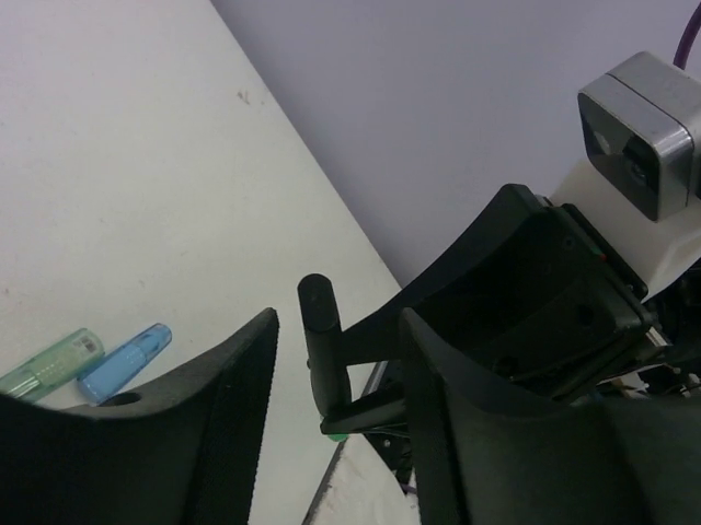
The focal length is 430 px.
Estimate the distance from the camera to point (477, 167). Report lengths in centimetres. Answer in JSON.
=> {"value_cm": 73.1}
am i right that point (375, 462) is further from camera than point (172, 18)
Answer in JSON.
=> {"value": false}
So how far away from us is point (454, 219) in this picture? Report lengths in centimetres. Answer in JSON.
=> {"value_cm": 77.5}
What's the distance to point (67, 354) from the camera position? Report lengths in centimetres. Answer in JSON.
=> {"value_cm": 29.0}
